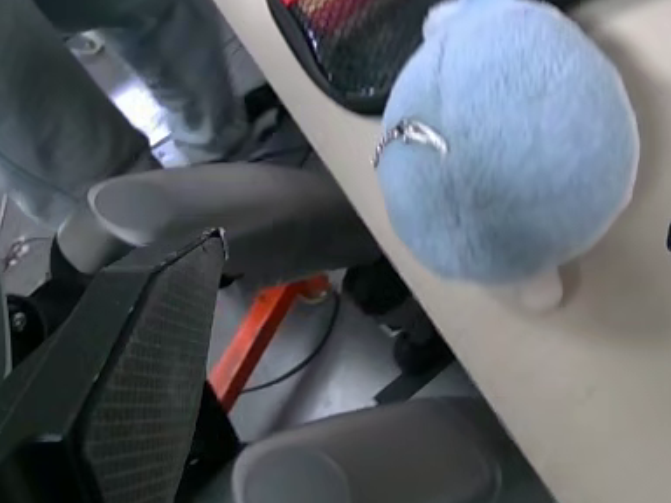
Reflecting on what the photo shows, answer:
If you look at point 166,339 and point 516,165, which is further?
point 516,165

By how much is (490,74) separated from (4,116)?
0.784 m

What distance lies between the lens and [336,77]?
24.6 centimetres

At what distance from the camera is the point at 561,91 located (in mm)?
165

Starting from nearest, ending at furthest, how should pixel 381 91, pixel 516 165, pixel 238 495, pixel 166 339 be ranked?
pixel 166 339, pixel 516 165, pixel 381 91, pixel 238 495

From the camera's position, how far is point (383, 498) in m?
0.394

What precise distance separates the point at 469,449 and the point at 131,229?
0.279 m

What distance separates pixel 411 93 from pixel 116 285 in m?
0.122

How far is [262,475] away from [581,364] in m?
0.224

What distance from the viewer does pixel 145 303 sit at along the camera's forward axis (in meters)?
0.078

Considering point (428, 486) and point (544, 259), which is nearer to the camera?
point (544, 259)

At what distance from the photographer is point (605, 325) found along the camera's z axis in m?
0.197

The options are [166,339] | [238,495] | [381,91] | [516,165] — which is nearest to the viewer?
[166,339]

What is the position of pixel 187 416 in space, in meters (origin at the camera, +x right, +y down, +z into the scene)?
(-0.019, 0.021, 0.092)

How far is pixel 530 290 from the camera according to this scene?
206 mm

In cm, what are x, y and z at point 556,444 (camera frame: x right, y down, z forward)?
(6.4, 5.6, 20.3)

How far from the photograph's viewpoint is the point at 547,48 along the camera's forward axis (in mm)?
170

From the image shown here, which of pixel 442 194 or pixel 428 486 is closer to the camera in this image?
pixel 442 194

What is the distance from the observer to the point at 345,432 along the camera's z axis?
0.419m

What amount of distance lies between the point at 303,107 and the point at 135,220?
280 millimetres

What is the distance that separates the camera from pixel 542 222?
6.67 inches

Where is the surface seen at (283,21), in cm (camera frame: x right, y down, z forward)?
(-2.0, -9.1, 26.8)

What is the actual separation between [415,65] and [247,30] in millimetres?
135
